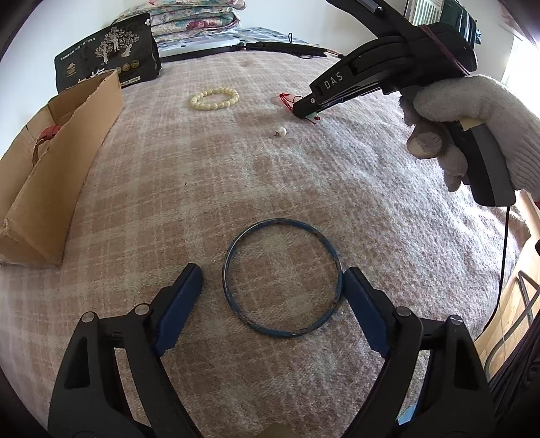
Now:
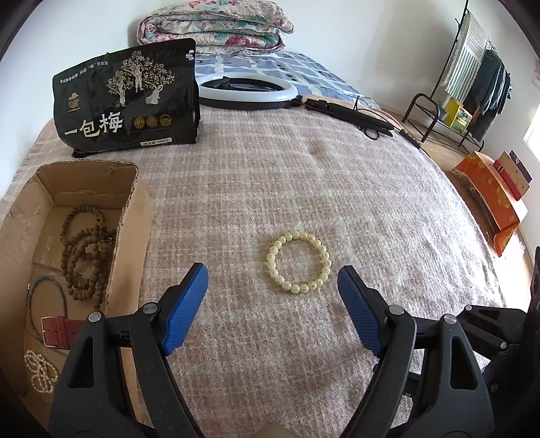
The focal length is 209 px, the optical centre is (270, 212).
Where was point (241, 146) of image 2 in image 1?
[187, 70]
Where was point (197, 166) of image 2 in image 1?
[156, 83]
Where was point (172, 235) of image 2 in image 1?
[134, 108]
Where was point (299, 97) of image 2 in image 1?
[240, 43]
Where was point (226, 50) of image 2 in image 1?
[188, 34]
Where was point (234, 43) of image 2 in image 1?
[194, 26]
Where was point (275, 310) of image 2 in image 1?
[190, 117]
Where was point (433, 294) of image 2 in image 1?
[358, 120]
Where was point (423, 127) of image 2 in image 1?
hidden
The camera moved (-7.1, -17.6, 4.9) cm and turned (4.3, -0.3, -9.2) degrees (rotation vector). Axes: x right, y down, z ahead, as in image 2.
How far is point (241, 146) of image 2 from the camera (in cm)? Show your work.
In image 1: (187, 70)
Lens distortion: too large to triangulate
Estimated depth ≈ 27.5 cm
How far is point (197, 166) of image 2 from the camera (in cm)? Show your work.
In image 1: (156, 83)
Lens distortion: too large to triangulate
Estimated depth ≈ 23.7 cm
